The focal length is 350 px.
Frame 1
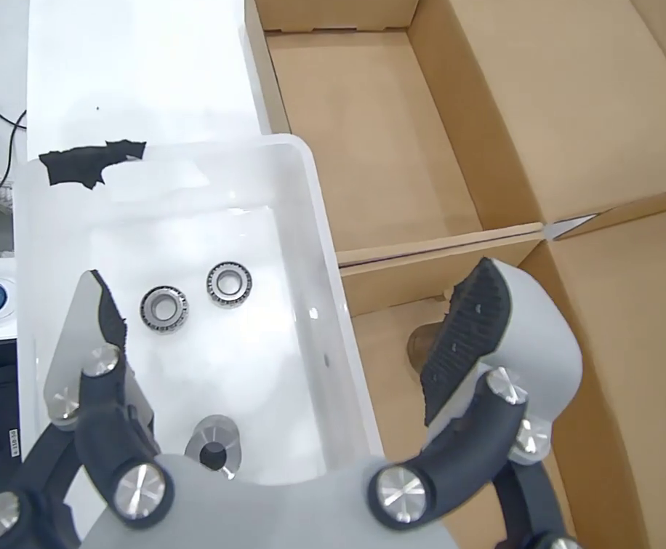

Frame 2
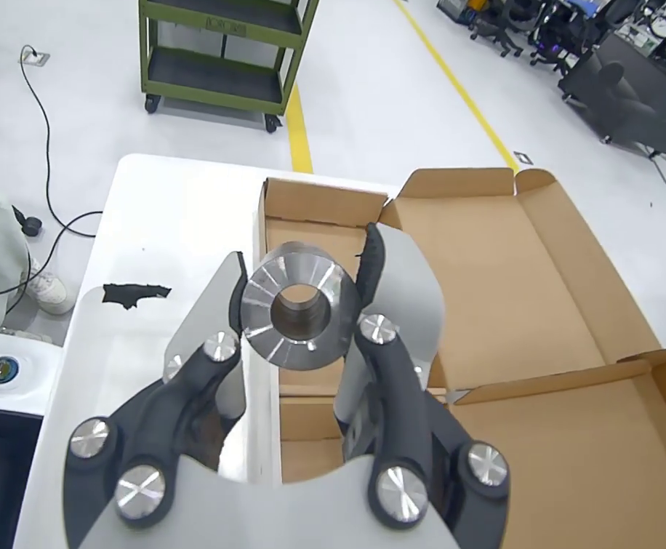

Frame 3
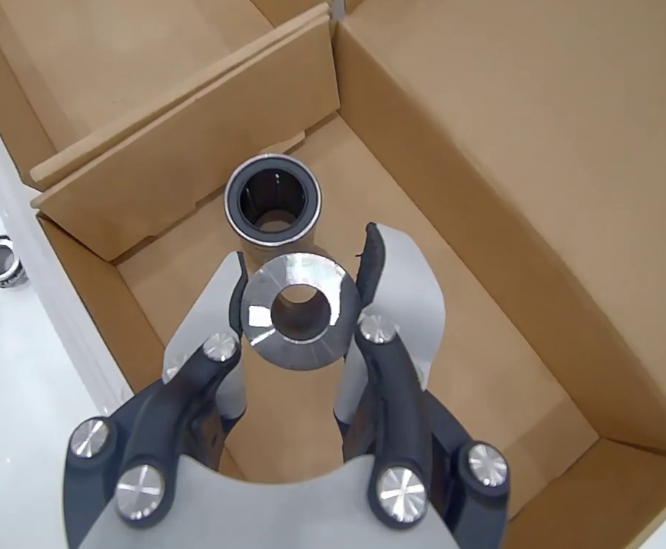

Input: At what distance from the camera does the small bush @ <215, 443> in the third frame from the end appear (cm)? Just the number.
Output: 22.7
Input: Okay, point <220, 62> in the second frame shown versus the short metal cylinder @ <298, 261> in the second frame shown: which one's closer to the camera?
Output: short metal cylinder @ <298, 261> in the second frame shown
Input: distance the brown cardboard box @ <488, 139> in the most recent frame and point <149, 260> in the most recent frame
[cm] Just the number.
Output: 22.4
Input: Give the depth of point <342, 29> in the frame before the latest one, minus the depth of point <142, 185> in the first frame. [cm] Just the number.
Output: 225.0
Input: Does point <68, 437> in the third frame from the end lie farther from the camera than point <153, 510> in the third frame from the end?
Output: yes
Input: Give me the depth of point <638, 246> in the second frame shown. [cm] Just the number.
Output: 224.7
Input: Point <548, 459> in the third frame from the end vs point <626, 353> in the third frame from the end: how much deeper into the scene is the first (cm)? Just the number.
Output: 4.8
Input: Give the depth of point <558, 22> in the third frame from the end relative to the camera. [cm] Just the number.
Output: 35.6
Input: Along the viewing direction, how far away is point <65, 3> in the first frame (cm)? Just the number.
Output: 31.7
